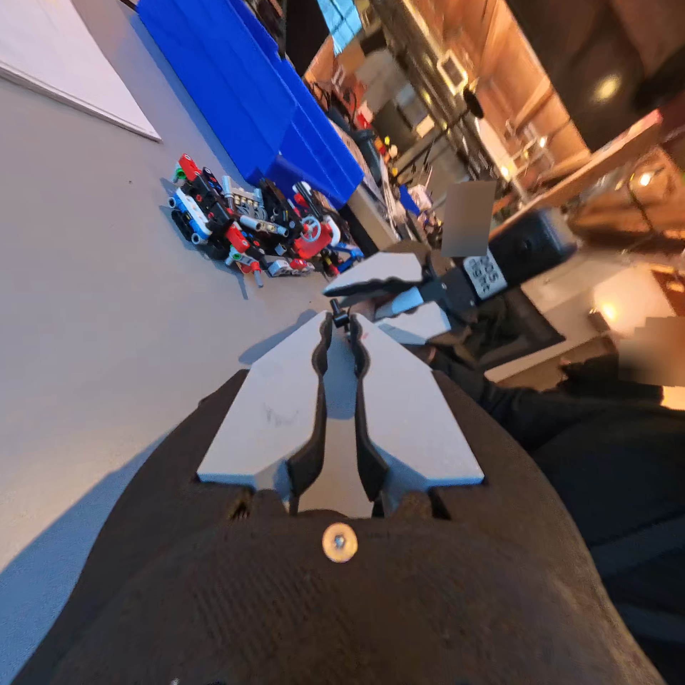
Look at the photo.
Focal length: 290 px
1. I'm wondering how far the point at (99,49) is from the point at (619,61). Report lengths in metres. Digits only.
4.390
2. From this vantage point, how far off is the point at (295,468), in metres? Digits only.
0.069
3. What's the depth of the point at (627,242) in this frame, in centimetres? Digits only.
425.0
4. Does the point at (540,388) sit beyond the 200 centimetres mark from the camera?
yes
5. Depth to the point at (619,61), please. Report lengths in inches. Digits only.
105.4
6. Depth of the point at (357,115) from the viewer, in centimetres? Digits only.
433.9
